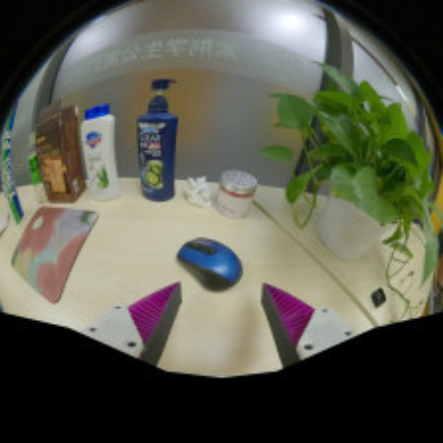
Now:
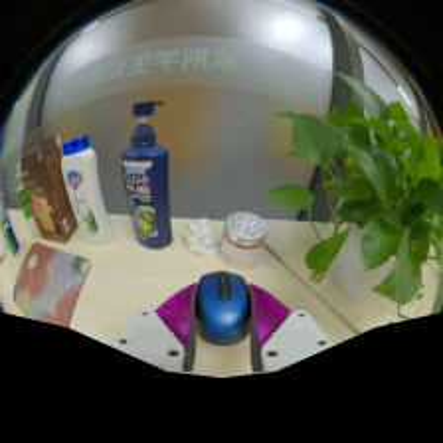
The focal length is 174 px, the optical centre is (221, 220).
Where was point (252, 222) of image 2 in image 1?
[244, 177]
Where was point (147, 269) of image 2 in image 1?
[151, 217]
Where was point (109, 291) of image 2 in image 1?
[116, 235]
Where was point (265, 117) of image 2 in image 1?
[260, 98]
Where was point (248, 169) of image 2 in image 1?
[242, 141]
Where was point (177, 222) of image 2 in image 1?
[179, 182]
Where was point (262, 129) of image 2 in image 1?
[256, 108]
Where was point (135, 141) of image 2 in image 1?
[151, 108]
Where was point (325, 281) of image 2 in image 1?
[309, 236]
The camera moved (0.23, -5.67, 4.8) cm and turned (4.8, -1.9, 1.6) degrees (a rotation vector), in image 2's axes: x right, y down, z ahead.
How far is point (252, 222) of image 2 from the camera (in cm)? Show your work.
Same point in image 1: (244, 177)
Lens distortion: small
Corrected for the turn = (244, 177) rotated by (-4.8, 1.9, -1.6) degrees = (248, 191)
Parallax in y = 191 - 222 = -31 px
Pixels from centre = 191 - 220 = -29 px
Depth = (focal length * move down - pixels from centre * move ahead) / parallax = (174 * (-5.67) - (-29) * 4.8) / (-31) = (-986.58 - (-139.2)) / (-31) = -847.38 / (-31) = 27.3 cm
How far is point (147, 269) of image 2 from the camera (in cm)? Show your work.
Same point in image 1: (151, 217)
Lens distortion: too large to triangulate
Estimated depth ~ 25.2 cm
